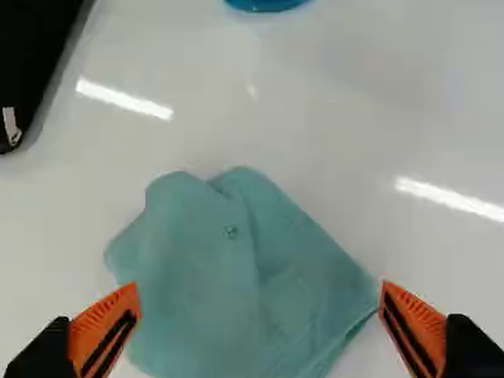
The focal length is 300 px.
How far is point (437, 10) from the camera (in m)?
0.324
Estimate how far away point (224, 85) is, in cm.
31.0
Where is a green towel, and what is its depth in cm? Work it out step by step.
Position in the image: (253, 300)
Edges: (151, 373), (305, 216)
Apparent size = sqrt((305 - 151)^2 + (373 - 216)^2) = 220 px
True size: about 18.4 cm
Depth = focal length * true size / apparent size = 300 * 18.4 / 220 = 25.1 cm
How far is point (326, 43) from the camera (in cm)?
31.8
